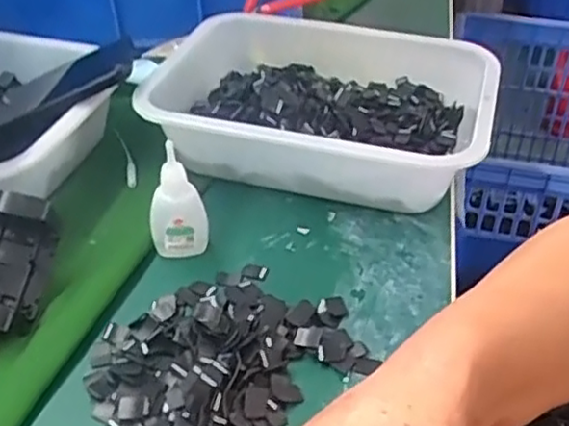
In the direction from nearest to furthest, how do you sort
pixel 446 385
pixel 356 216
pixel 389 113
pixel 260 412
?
pixel 446 385
pixel 260 412
pixel 356 216
pixel 389 113

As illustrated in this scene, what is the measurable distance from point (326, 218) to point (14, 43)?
30.0cm

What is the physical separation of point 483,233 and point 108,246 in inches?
32.70

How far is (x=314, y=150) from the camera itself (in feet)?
1.410

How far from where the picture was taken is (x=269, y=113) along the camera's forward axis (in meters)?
0.508

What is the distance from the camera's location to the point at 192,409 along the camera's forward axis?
0.339 metres

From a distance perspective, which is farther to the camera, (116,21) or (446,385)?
(116,21)

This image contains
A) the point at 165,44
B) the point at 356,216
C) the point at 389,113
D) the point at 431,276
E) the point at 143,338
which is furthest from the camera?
the point at 165,44

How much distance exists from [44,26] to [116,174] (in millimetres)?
230

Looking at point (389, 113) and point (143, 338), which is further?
point (389, 113)

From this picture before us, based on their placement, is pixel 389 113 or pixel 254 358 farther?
pixel 389 113

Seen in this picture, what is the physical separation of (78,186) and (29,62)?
133 mm

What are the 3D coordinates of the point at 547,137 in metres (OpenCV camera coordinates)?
(0.681, -0.197, 1.743)

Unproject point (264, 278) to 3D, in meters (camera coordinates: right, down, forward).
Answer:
(-0.013, 0.041, 0.425)

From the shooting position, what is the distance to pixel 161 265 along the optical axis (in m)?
0.437

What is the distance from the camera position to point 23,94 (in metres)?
0.572

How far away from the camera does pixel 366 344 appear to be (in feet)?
1.255

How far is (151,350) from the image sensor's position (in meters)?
0.370

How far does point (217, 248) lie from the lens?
44.9cm

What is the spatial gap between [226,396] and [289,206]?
17.4cm

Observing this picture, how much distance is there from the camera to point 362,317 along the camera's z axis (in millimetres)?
399

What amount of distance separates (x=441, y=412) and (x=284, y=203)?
0.294 meters

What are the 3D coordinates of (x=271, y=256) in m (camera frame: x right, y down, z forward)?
(-0.008, 0.028, 0.443)
